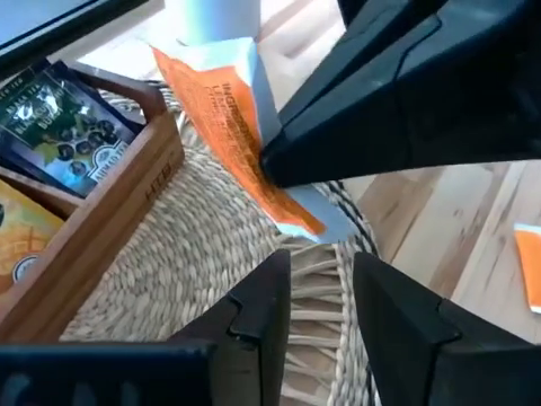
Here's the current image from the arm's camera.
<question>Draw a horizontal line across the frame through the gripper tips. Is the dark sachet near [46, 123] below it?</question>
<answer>No.</answer>
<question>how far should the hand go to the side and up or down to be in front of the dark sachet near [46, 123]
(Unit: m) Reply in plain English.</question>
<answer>Correction is 0.154 m left and 0.029 m up.</answer>
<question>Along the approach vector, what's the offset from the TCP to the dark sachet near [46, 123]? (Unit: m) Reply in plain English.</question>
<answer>Roughly 0.115 m.</answer>
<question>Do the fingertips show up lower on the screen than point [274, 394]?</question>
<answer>No.</answer>
